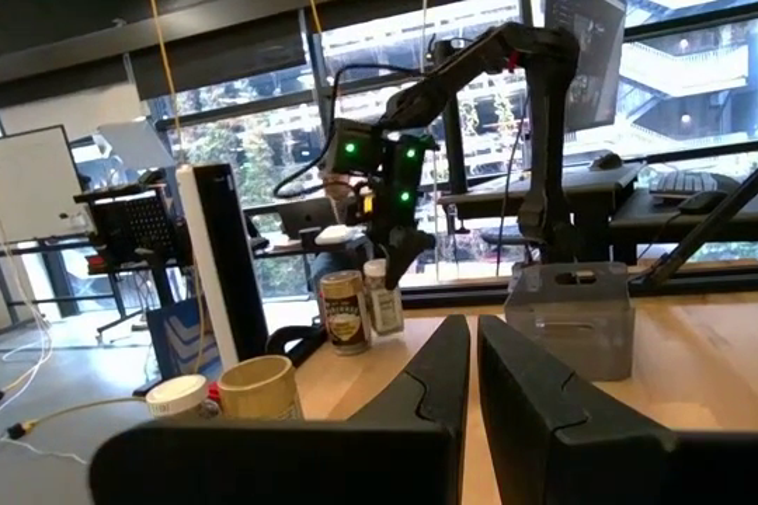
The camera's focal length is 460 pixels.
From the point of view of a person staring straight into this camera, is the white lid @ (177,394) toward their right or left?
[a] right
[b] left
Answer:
[a]
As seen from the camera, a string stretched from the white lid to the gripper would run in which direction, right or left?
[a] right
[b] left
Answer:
[a]
